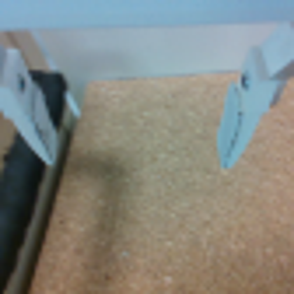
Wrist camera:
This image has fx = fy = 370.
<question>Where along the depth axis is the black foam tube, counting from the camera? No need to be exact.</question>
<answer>The depth is 11 inches.</answer>
